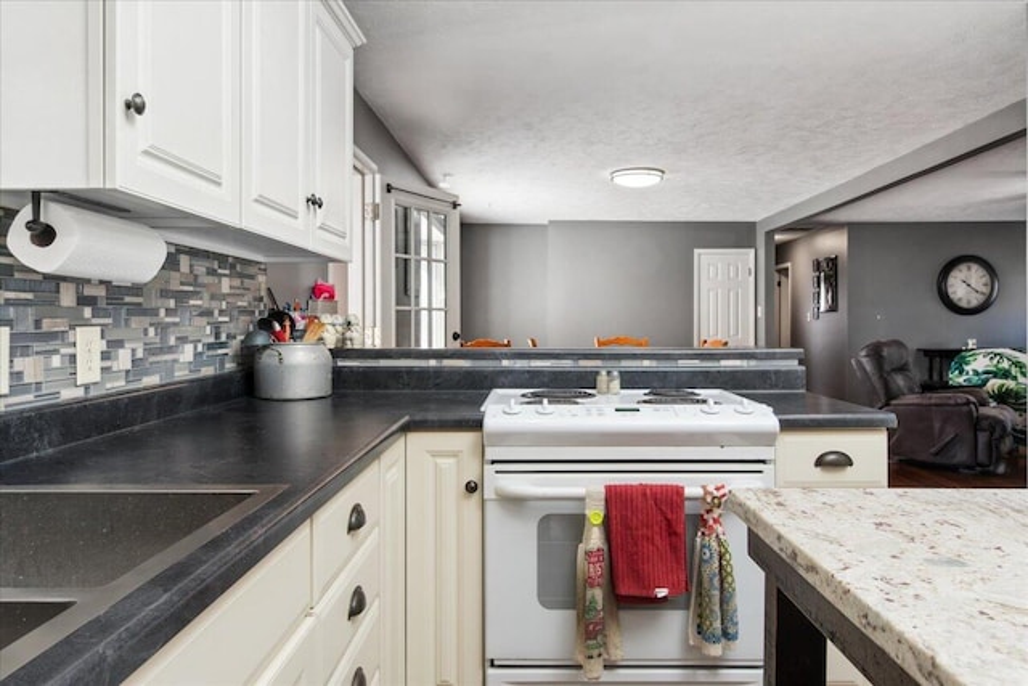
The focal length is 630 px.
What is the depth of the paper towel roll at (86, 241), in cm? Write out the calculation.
Edges: (8, 227), (163, 265)
Real span ≈ 27.2 cm
Span in the image = sqrt((163 - 8)^2 + (265 - 227)^2) = 160 px
Depth = focal length * real span / span in the image = 630 * 27.2 / 160 = 107.1 cm
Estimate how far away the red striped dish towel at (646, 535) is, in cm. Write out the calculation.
Edges: (646, 483), (646, 602)
Real span ≈ 30.8 cm
Span in the image = 602 - 483 = 119 px
Depth = focal length * real span / span in the image = 630 * 30.8 / 119 = 163.1 cm
